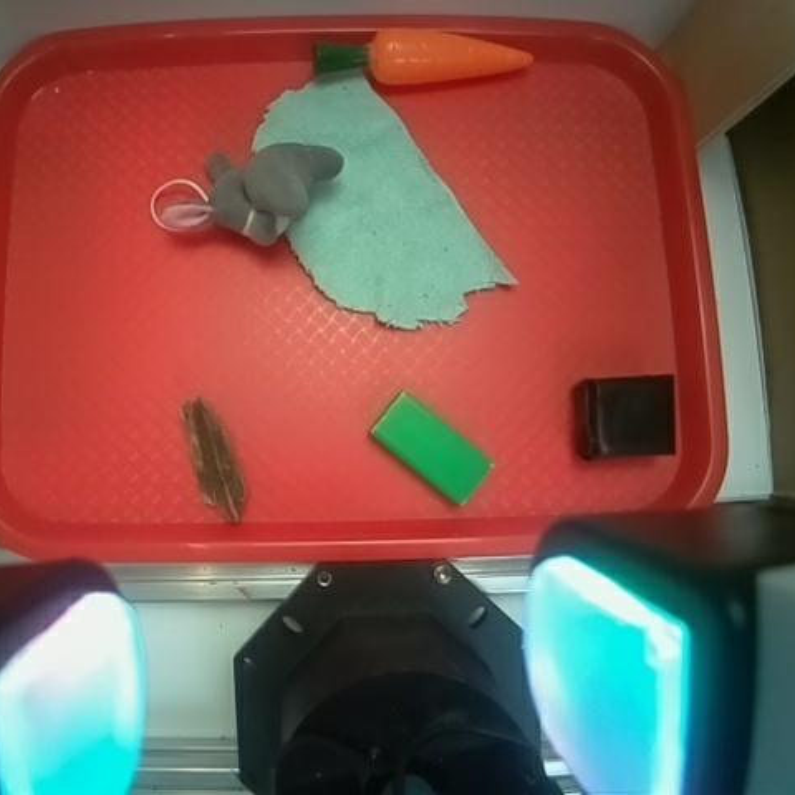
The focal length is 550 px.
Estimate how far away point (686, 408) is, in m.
0.290
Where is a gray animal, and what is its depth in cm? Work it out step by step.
Location: (257, 197)
Opposite edges: (246, 236), (255, 153)
Size in the image = sqrt((255 - 246)^2 + (236 - 153)^2) = 83 px
Actual size ≈ 4.0 cm
Distance = focal length * actual size / size in the image = 550 * 4.0 / 83 = 26.5 cm
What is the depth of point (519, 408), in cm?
29.2
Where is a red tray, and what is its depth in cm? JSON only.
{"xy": [103, 318], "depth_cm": 29.4}
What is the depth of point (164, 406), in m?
0.289
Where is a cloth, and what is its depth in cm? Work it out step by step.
Location: (386, 240)
Opposite edges: (281, 95), (444, 322)
Size in the image = sqrt((444 - 281)^2 + (322 - 95)^2) = 279 px
Actual size ≈ 16.2 cm
Distance = focal length * actual size / size in the image = 550 * 16.2 / 279 = 31.9 cm
